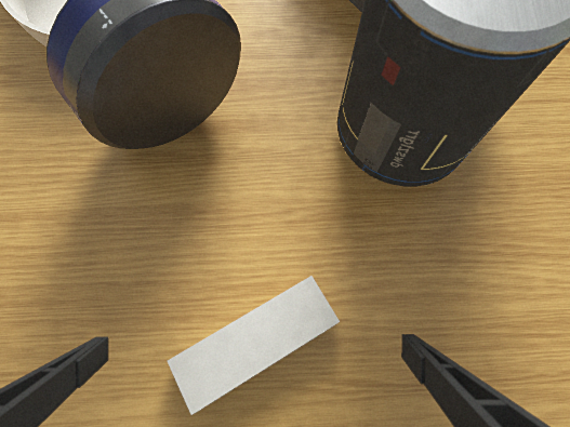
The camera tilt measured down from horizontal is 70 deg.
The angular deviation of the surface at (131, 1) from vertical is 90 deg.
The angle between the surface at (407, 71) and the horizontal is 90 deg.
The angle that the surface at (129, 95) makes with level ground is 90 deg.
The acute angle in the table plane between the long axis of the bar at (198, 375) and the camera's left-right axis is 30 deg.
